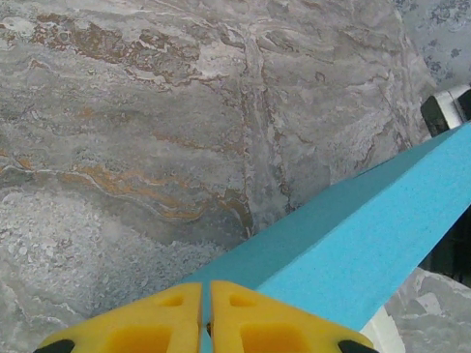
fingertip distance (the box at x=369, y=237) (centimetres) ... 7.7
